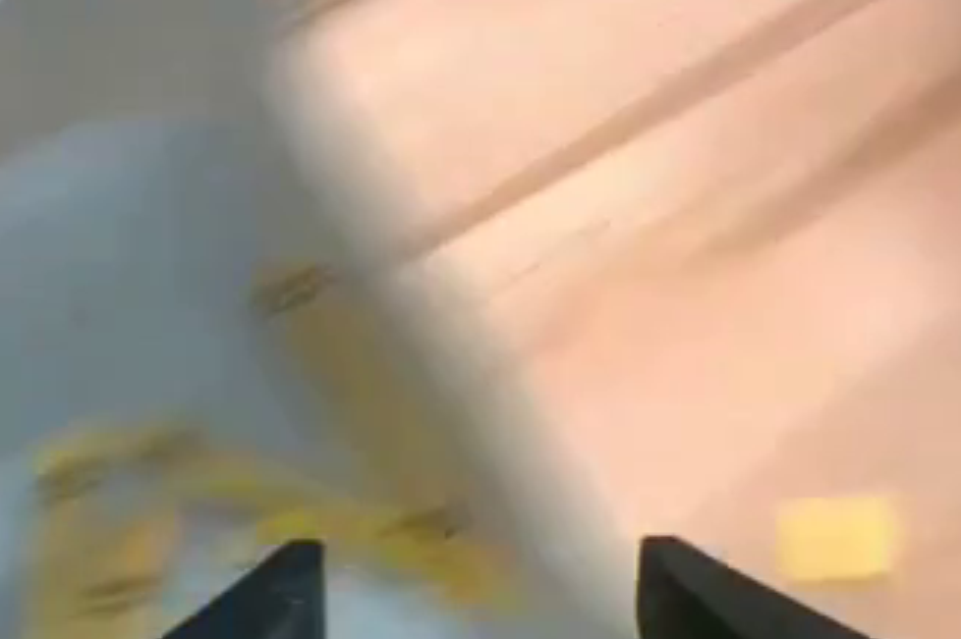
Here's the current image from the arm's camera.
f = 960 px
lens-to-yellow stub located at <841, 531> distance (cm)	25
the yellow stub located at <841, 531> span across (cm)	2
